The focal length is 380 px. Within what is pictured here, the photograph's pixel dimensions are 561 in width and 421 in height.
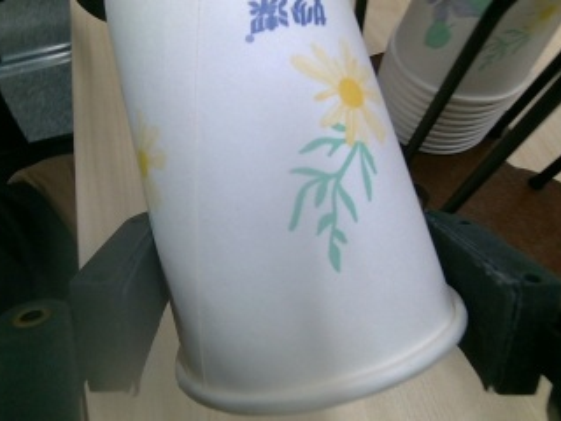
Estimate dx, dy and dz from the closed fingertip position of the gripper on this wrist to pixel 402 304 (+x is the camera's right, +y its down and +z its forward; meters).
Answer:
(0.016, 0.006, -0.053)

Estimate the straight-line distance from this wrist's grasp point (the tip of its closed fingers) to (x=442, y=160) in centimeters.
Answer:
15.0

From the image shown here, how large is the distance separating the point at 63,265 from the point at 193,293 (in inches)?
10.47

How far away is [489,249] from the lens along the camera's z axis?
0.07 metres

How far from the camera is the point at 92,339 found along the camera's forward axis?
0.192 ft

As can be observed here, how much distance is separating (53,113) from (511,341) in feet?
4.41

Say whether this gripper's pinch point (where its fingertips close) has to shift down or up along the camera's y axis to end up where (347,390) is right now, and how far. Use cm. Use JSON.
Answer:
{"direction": "down", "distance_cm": 1.9}

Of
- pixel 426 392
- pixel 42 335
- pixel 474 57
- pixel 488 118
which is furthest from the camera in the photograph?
pixel 488 118

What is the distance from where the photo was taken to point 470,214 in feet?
0.69

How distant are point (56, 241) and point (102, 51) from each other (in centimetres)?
15.0

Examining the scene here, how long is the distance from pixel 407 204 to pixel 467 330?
0.03m

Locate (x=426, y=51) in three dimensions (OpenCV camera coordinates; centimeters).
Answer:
(6.8, -7.4, 18.0)

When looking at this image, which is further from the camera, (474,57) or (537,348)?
(474,57)

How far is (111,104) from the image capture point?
25.6 centimetres

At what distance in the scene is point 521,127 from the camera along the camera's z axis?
0.446 feet

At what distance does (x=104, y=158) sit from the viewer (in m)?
0.24

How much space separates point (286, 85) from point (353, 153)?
0.01 meters

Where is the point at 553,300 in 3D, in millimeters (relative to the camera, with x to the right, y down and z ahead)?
(44, 15, 63)

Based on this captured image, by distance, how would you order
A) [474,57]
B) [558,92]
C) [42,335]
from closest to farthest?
[42,335] → [558,92] → [474,57]

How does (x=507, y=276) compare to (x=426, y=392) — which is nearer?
(x=507, y=276)

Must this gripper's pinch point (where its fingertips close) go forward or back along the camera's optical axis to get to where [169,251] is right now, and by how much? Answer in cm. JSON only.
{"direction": "back", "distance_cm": 5.0}

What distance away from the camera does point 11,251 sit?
26.3cm

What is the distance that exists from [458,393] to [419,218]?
0.15 metres

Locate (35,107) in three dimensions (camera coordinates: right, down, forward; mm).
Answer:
(-767, -322, 1144)

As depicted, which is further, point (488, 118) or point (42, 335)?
point (488, 118)

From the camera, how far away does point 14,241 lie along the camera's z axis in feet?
0.88

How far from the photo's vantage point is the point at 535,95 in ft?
0.67
